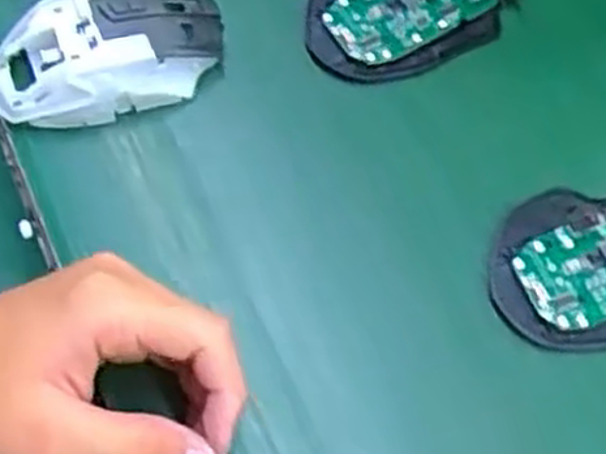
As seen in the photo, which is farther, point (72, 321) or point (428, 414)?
point (428, 414)

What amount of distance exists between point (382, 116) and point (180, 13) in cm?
10.9

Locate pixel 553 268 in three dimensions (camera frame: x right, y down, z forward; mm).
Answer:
(110, 18, 444)

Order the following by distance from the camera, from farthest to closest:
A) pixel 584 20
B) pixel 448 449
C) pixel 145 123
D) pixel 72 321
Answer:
pixel 584 20, pixel 145 123, pixel 448 449, pixel 72 321

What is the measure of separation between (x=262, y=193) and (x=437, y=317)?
98mm

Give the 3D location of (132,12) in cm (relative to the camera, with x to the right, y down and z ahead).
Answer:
(-7.9, -9.9, 44.5)

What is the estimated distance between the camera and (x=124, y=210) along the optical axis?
45.2cm

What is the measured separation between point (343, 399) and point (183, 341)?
11.0 cm

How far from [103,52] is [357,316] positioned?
0.542 ft

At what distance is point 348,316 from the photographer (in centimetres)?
44.2

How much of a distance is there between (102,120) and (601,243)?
0.235m

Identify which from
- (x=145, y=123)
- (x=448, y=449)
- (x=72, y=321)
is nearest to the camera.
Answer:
(x=72, y=321)

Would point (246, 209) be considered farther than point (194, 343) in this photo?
Yes

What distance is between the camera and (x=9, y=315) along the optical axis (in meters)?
0.348

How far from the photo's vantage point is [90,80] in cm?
44.0

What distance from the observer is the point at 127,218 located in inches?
17.76

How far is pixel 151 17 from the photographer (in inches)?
17.69

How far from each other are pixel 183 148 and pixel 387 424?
0.519 feet

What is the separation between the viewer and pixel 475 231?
1.498 feet

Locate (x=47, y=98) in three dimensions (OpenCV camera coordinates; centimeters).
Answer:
(-11.8, -5.9, 44.2)

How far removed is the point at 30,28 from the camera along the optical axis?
447 millimetres

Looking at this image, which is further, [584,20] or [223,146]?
[584,20]

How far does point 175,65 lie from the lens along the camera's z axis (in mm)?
456
